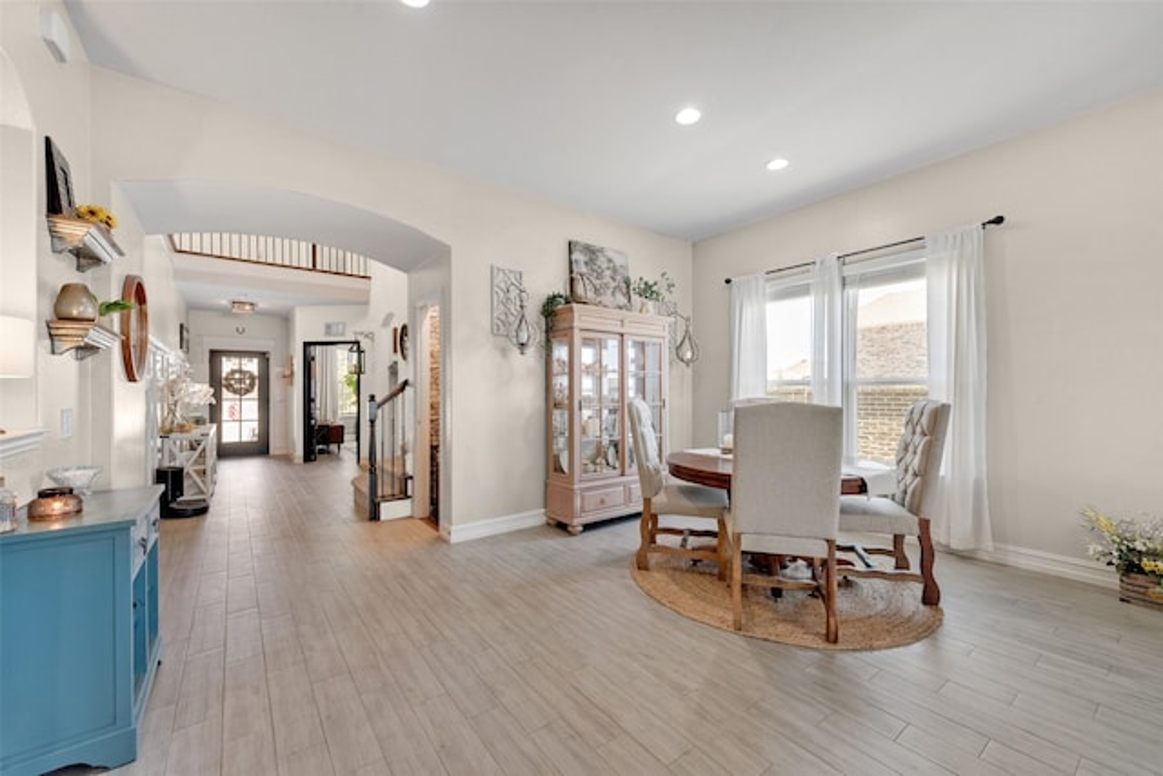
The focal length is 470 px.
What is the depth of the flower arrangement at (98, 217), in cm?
200.8
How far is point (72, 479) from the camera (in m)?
1.74
